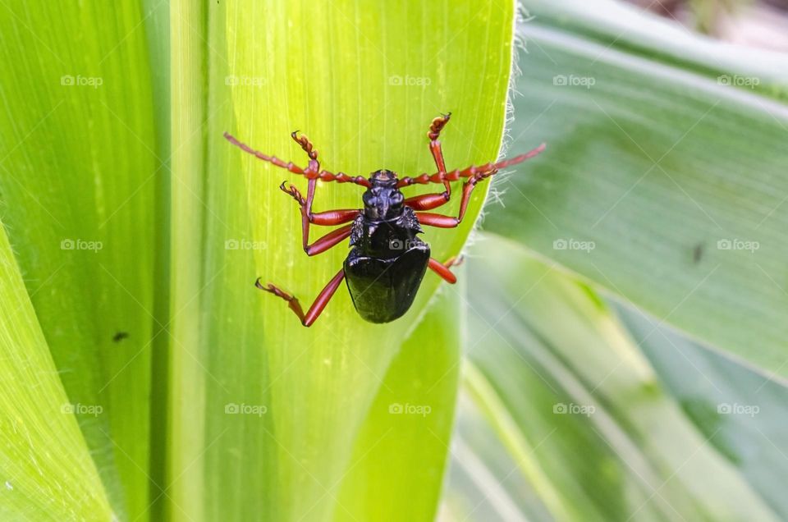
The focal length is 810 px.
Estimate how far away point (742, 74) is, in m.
0.13
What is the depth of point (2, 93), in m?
0.10
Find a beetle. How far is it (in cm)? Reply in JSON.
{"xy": [379, 228], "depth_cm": 12.8}
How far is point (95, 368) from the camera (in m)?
0.12
